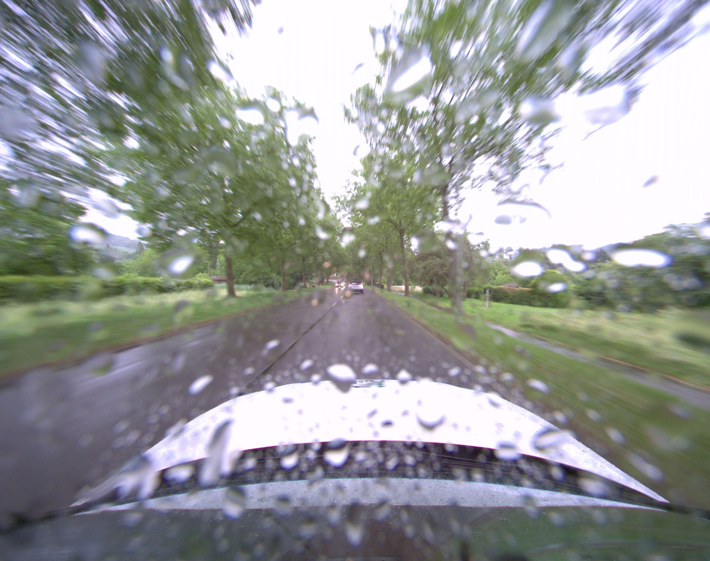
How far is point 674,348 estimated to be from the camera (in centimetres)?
907

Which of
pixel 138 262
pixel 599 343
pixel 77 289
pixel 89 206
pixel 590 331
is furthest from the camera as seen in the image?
pixel 138 262

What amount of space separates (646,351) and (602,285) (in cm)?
2304

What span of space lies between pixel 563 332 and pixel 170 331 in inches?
673

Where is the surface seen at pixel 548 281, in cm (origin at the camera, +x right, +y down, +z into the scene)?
(2014, 29, 2842)

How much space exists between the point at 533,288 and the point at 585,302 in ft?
16.0

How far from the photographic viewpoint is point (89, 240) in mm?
26189

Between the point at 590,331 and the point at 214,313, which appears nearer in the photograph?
the point at 214,313

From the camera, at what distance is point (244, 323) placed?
982cm

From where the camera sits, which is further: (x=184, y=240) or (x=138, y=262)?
(x=138, y=262)

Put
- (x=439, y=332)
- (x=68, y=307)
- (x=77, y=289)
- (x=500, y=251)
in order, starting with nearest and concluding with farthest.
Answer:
1. (x=439, y=332)
2. (x=68, y=307)
3. (x=77, y=289)
4. (x=500, y=251)

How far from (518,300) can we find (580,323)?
68.6 feet

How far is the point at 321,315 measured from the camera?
11702 mm

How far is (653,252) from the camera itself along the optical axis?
910 inches

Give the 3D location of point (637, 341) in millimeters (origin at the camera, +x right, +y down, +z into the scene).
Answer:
(10508, 2331, 10046)

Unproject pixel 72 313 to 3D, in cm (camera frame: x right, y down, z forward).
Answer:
(-1757, 208, 1626)

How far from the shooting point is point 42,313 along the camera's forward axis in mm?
15598

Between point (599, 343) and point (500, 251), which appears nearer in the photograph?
point (599, 343)

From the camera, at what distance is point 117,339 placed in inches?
252

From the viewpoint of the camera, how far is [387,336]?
737cm

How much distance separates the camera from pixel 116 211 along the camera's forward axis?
10107 millimetres

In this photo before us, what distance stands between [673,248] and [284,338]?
3107 centimetres

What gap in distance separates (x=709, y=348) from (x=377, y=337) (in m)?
11.5
